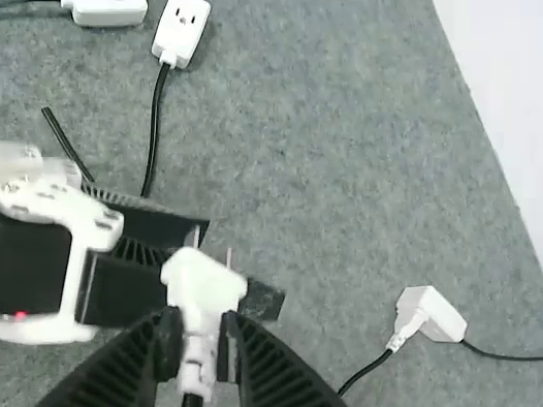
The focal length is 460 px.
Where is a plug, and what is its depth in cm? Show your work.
Location: (185, 18)
Edge pixels: (159, 23), (199, 38)
Apparent span = sqrt((199 - 159)^2 + (38 - 23)^2) = 43 px
Actual span: about 2.9 cm
Distance = focal length * actual span / apparent span = 460 * 2.9 / 43 = 31.0 cm
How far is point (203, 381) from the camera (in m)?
0.118
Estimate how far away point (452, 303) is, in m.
0.397
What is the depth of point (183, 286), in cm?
14.3
